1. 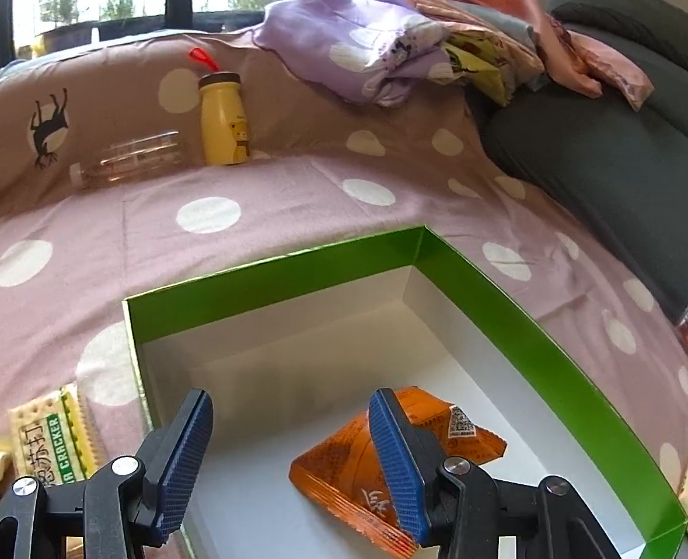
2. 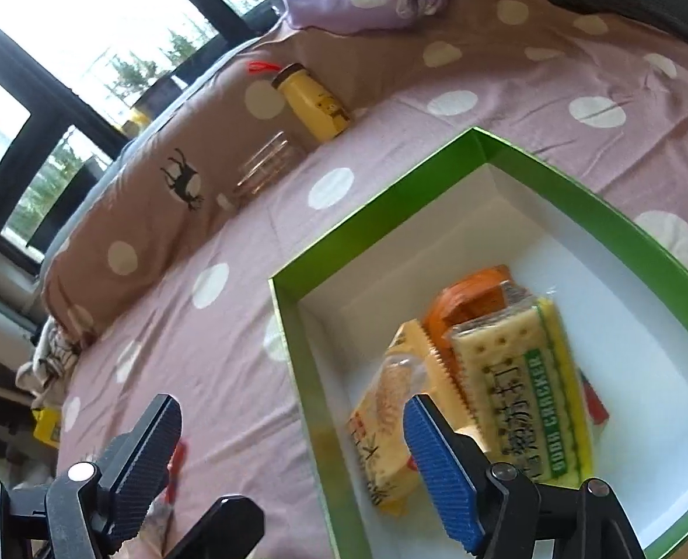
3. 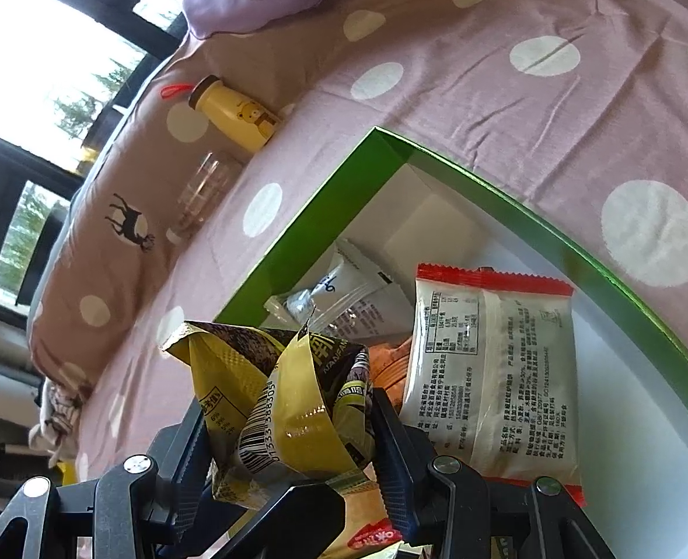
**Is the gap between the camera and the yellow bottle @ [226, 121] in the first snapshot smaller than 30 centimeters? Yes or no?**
No.

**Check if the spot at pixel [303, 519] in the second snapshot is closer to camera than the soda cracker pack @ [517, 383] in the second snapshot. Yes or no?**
No.

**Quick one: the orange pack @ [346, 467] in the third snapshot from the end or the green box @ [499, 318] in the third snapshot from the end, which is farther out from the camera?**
The green box.

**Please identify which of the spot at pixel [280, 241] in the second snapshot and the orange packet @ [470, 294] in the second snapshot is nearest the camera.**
The orange packet @ [470, 294] in the second snapshot.

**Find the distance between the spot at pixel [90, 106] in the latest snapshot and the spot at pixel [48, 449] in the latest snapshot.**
~111.3 centimeters.

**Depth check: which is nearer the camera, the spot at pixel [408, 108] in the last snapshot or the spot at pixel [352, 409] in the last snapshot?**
The spot at pixel [352, 409] in the last snapshot.

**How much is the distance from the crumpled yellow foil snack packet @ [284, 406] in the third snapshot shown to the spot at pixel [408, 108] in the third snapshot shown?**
~30.5 centimeters.

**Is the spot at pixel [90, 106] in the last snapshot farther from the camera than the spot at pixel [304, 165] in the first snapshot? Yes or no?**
Yes.

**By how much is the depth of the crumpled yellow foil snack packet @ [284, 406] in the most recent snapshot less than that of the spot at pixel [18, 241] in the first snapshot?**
18.9 centimeters.

